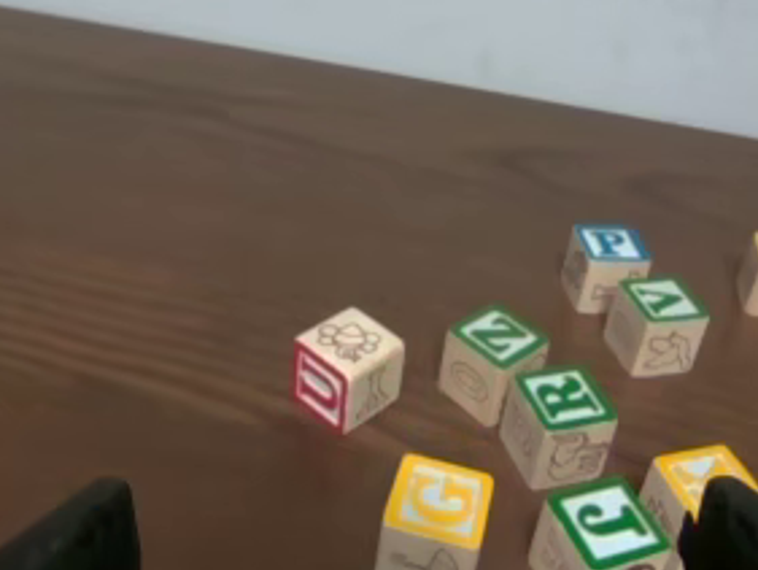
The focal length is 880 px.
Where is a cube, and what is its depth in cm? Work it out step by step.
Location: (343, 352)
Edge pixels: (310, 330), (386, 407)
Apparent span = √((386 − 310)² + (407 − 330)²) = 108 px
Real span ≈ 4.2 cm
Depth = focal length × real span / apparent span = 880 × 4.2 / 108 = 34.2 cm
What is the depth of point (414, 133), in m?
0.55
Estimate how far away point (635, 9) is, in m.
0.57
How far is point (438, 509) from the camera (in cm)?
26.5
